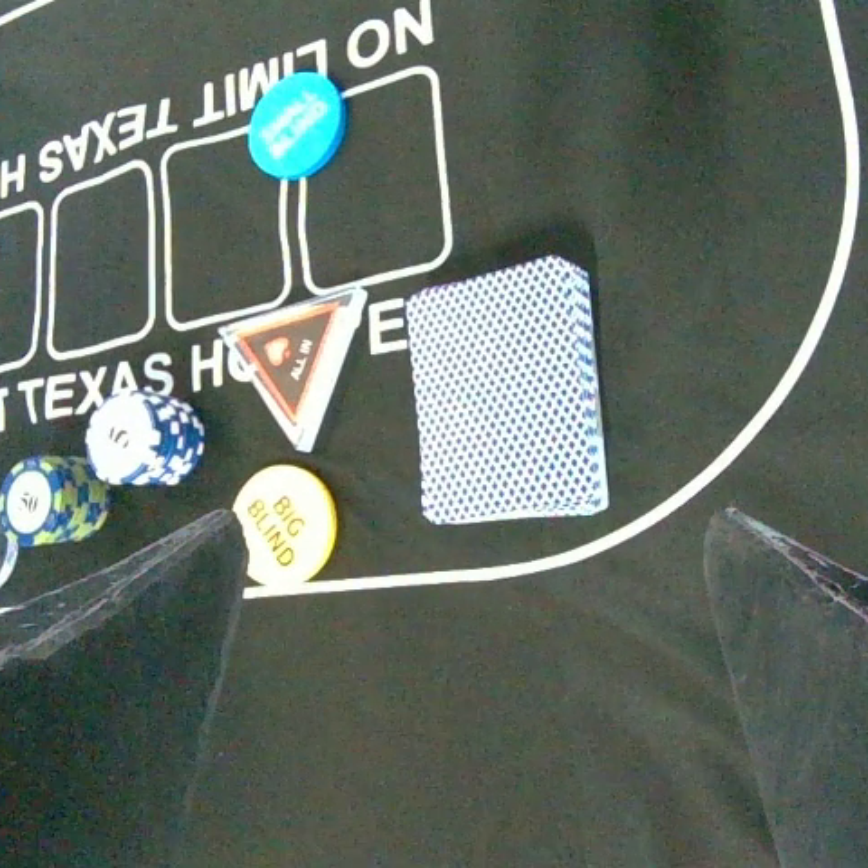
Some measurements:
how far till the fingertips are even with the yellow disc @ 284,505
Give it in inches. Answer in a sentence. To be level with the yellow disc @ 284,505, the gripper must still advance 4.0 inches.
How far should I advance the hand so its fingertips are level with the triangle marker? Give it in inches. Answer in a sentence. The forward offset of the triangle marker from the gripper's fingertips along the gripper's axis is 6.2 inches.
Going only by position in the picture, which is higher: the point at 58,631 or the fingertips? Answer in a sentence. In the picture, the fingertips appear higher than the point at 58,631.
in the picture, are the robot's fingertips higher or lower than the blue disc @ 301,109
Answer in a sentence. In the picture, the robot's fingertips appear lower than the blue disc @ 301,109.
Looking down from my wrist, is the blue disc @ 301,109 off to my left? yes
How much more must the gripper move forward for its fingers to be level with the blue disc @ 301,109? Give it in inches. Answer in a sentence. The blue disc @ 301,109 lies ahead of the gripper tips, along the gripper axis, by 10.0 inches.
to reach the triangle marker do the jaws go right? no
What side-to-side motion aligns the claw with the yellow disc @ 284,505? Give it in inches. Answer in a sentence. The left/right displacement of the yellow disc @ 284,505 relative to the tool tip is 3.1 inches to the left.
